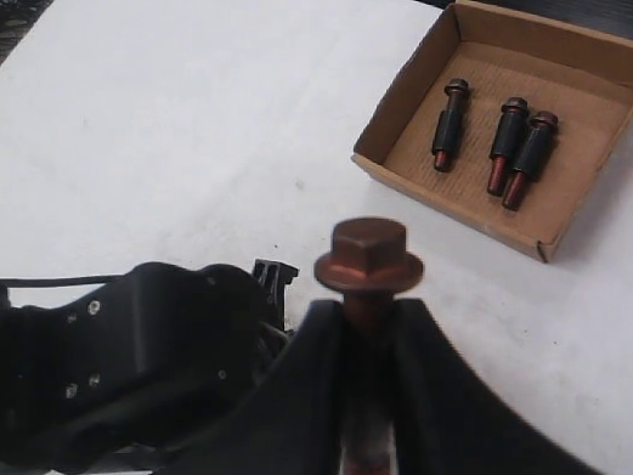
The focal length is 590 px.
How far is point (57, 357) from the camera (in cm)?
22.0
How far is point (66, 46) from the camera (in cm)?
69.0
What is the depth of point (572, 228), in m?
0.396
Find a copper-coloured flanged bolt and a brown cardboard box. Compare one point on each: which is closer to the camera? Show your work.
Copper-coloured flanged bolt: pixel (367, 259), depth: about 10.3 cm
Brown cardboard box: pixel (574, 82), depth: about 43.9 cm
Depths: 10.3 < 43.9
Closer: copper-coloured flanged bolt
